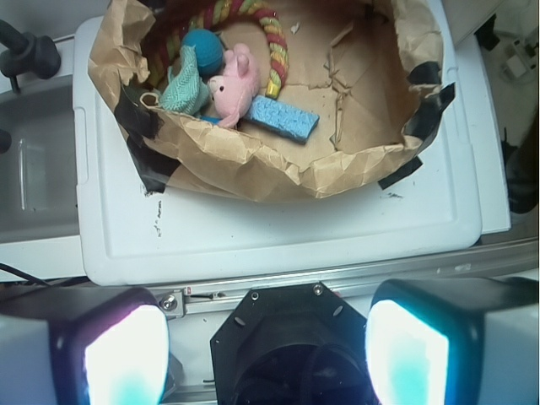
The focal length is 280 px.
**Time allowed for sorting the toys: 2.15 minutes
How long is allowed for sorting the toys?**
2.15 minutes

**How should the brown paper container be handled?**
Gently, so the paper doesn't tear

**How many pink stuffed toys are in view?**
Just one

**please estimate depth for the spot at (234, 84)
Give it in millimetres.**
248

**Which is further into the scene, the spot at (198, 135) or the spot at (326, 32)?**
spot at (326, 32)

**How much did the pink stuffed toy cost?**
I can't tell its price from the photo.

